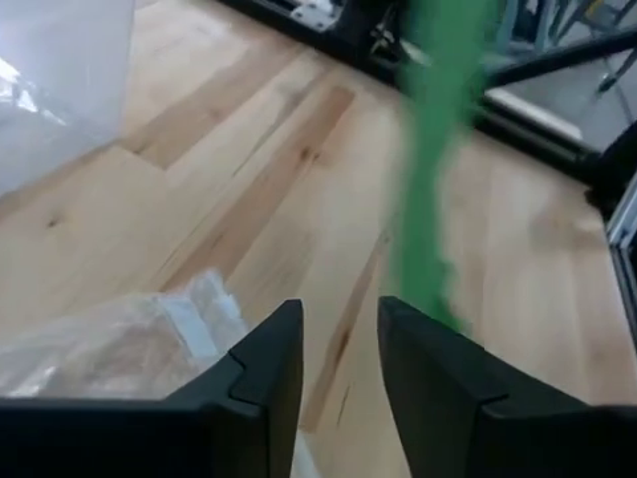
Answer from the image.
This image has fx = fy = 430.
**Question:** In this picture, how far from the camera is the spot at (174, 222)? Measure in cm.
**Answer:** 29.2 centimetres

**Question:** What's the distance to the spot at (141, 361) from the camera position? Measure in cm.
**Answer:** 22.3 centimetres

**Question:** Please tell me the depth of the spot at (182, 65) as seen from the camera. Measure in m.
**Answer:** 0.427 metres

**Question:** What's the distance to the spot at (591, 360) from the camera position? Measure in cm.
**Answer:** 34.8 centimetres

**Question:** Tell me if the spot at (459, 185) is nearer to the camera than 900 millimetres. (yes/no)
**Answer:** Yes

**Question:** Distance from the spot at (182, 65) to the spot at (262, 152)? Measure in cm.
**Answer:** 14.0 centimetres

